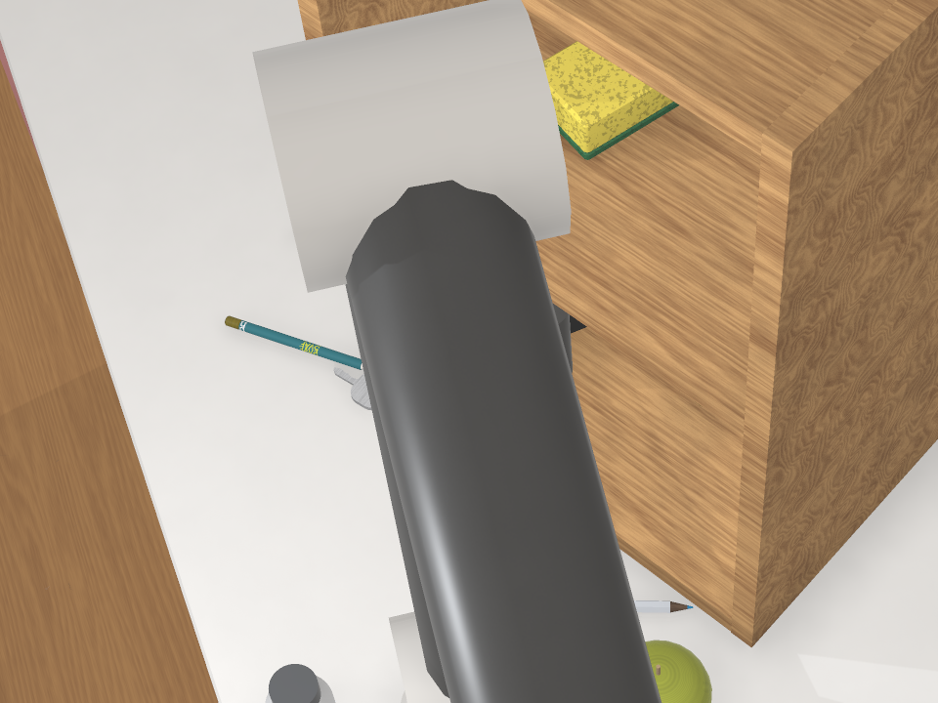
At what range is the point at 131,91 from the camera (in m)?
1.681

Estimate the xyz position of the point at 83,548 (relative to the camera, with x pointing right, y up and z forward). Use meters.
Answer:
(-0.404, -0.207, 2.280)

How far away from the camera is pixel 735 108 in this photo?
38.44 inches

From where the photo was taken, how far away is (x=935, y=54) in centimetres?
103.3

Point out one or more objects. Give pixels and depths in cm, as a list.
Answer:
- pen (294, 343): 153.4 cm

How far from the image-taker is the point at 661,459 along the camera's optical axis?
4.757 feet

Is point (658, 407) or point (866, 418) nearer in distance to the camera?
point (866, 418)

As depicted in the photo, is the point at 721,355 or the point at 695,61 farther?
the point at 721,355

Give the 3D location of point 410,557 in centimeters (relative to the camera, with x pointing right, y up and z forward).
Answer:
(-2.9, -10.3, 108.4)

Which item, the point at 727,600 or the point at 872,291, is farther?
the point at 727,600

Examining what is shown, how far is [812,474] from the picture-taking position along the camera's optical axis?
4.177 feet

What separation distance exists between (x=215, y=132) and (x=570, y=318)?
33.9cm

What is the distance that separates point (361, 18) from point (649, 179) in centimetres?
19.2

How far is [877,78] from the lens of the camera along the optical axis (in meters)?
0.992

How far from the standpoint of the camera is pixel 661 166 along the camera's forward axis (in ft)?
4.175

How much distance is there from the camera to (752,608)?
1344mm

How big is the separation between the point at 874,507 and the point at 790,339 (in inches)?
14.16

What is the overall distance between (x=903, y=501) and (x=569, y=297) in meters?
0.339
